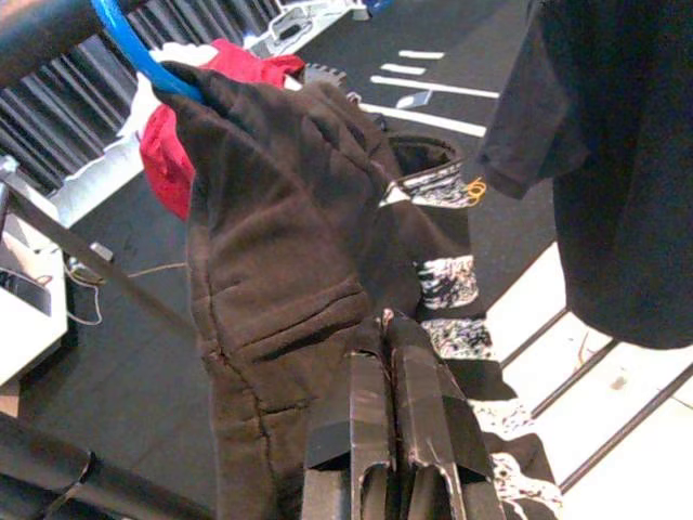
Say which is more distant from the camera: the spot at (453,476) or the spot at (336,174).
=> the spot at (336,174)
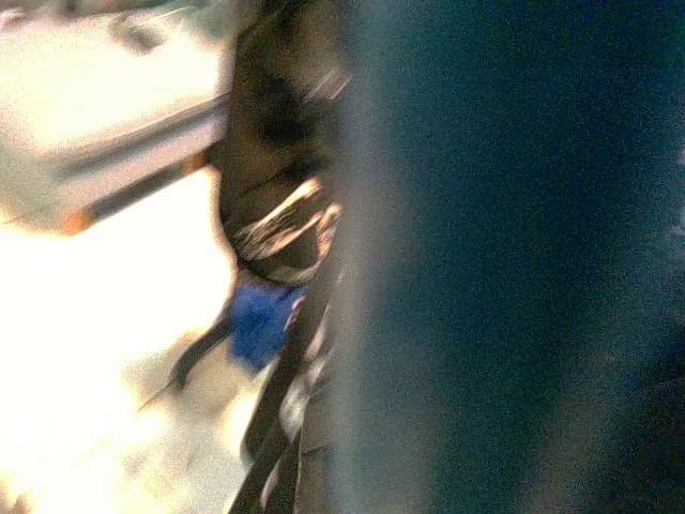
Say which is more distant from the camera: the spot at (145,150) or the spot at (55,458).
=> the spot at (145,150)
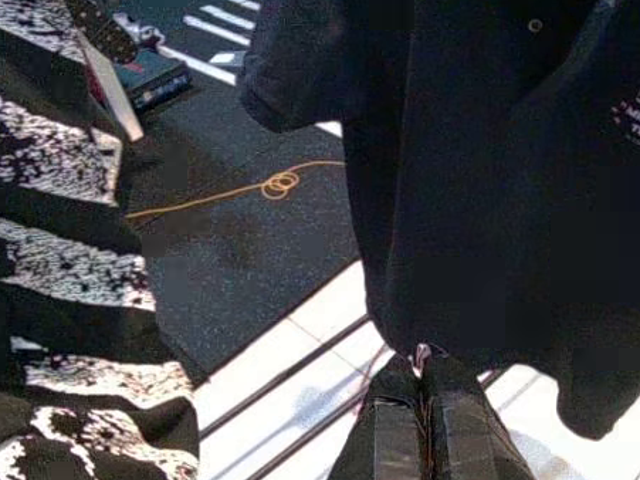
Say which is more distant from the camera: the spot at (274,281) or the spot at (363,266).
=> the spot at (274,281)
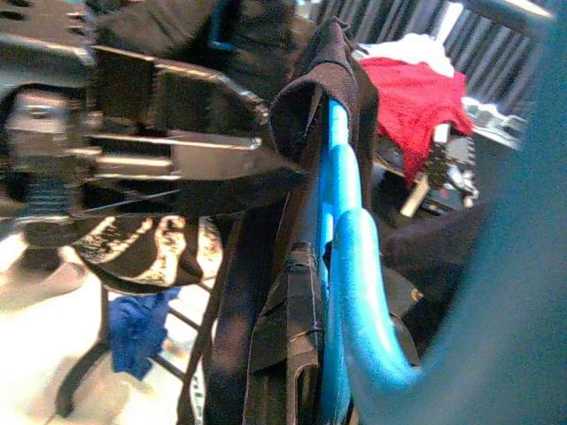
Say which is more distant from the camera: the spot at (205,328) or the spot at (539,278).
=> the spot at (205,328)
